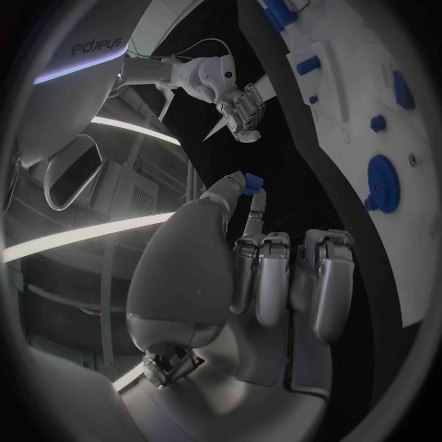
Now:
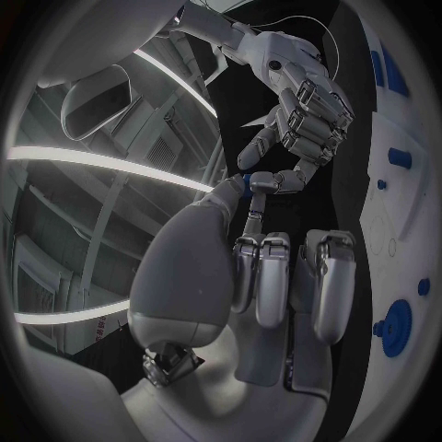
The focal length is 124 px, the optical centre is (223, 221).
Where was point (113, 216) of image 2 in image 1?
[115, 281]
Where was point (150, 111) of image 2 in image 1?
[119, 169]
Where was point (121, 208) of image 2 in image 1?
[120, 270]
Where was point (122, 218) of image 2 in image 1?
[123, 280]
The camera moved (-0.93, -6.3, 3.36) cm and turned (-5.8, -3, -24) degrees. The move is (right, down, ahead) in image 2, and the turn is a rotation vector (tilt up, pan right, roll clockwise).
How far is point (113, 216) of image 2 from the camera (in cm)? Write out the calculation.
In image 1: (115, 281)
Lens distortion: too large to triangulate
Estimated depth ≈ 152.9 cm
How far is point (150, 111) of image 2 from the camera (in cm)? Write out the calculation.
In image 1: (119, 169)
Lens distortion: too large to triangulate
Estimated depth ≈ 166.5 cm
